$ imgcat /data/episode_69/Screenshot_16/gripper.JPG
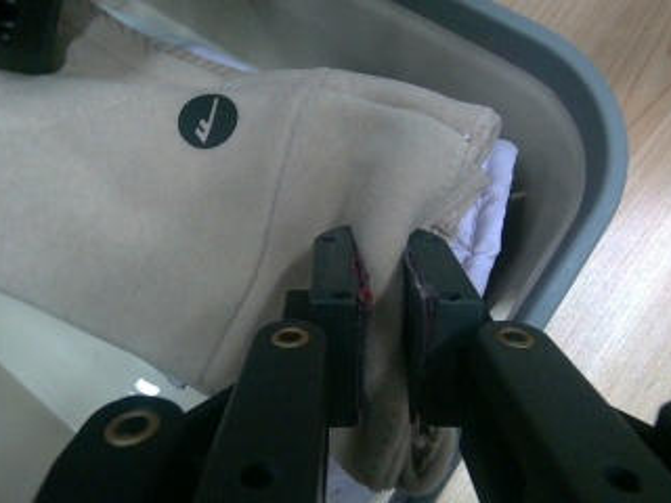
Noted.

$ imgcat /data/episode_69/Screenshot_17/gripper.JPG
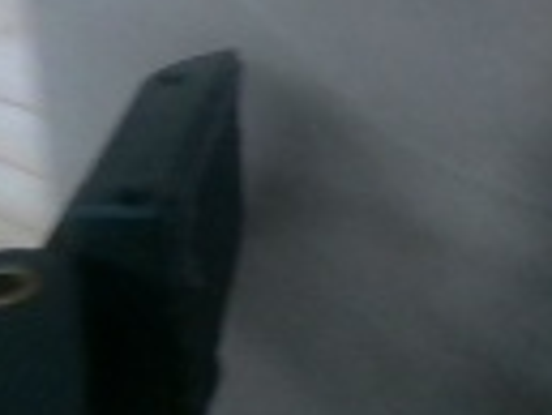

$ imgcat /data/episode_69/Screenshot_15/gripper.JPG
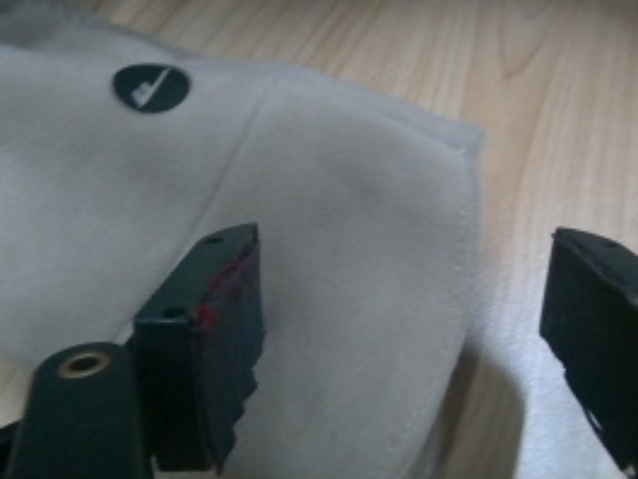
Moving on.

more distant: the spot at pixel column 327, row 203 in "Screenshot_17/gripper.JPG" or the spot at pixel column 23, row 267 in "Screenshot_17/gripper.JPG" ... The spot at pixel column 327, row 203 in "Screenshot_17/gripper.JPG"
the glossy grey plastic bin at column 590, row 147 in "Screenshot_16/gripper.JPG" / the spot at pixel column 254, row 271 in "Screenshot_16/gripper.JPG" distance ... 3.4 inches
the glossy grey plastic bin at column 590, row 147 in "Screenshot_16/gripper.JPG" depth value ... 4.4 inches
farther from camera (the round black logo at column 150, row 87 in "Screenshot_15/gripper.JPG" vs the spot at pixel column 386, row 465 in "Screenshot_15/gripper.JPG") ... The round black logo at column 150, row 87 in "Screenshot_15/gripper.JPG"
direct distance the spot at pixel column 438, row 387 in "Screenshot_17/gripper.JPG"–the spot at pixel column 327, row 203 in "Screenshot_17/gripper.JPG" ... 0.9 inches
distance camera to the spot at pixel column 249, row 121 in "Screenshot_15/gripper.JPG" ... 4.2 inches
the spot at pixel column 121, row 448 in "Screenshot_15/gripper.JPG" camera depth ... 2.0 inches
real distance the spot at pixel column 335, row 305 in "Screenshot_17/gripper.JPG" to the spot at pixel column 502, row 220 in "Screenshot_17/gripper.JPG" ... 0.8 inches
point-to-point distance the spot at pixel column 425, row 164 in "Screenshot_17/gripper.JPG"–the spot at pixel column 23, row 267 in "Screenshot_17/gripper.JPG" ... 1.9 inches
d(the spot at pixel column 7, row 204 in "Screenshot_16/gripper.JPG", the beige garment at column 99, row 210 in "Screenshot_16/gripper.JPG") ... 0.8 inches
